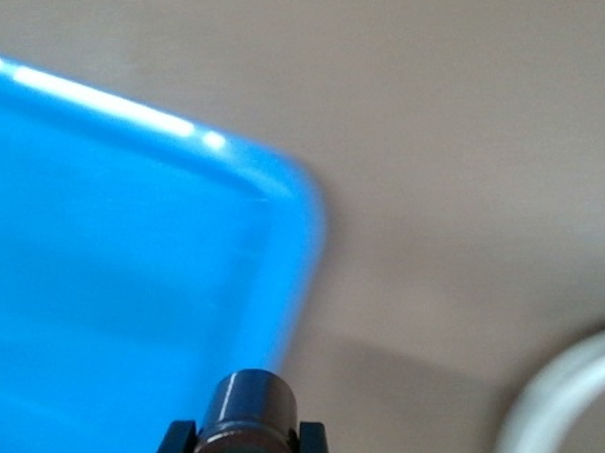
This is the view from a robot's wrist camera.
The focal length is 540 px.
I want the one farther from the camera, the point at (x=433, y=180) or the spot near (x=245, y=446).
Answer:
The point at (x=433, y=180).
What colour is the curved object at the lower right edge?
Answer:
The curved object at the lower right edge is white.
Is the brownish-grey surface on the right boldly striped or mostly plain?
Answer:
The brownish-grey surface is mostly plain.
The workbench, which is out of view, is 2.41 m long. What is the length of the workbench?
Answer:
The workbench is 2.41 m long.
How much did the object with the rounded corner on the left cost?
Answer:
Can't tell from the photo.
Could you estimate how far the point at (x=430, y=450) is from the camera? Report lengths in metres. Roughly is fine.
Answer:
0.27m.
